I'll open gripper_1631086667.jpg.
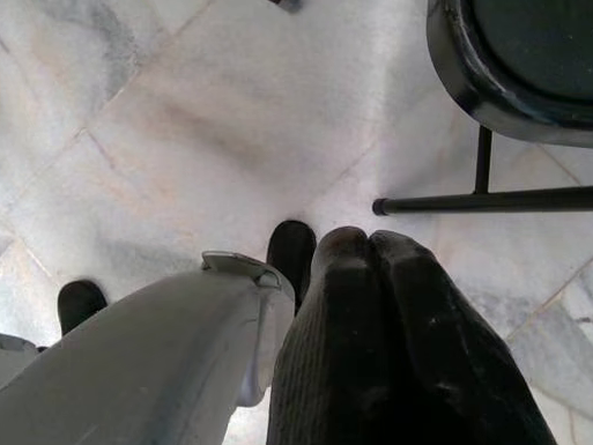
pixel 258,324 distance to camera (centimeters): 29.0
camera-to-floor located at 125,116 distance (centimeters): 68.9
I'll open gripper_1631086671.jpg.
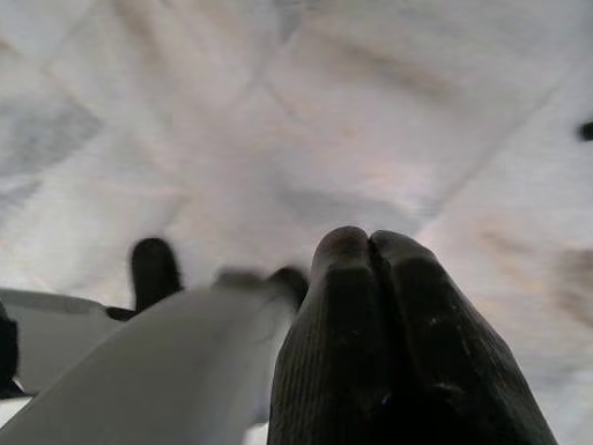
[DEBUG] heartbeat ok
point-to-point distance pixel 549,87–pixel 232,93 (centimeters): 44.4
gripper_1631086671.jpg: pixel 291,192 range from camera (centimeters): 65.6
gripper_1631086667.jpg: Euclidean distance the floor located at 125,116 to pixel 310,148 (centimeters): 27.6
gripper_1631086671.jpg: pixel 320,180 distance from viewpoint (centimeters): 65.2
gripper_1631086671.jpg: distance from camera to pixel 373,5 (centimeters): 64.8
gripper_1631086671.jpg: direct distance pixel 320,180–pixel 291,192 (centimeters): 4.4
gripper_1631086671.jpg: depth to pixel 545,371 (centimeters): 62.0
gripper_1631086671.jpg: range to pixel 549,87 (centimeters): 62.2
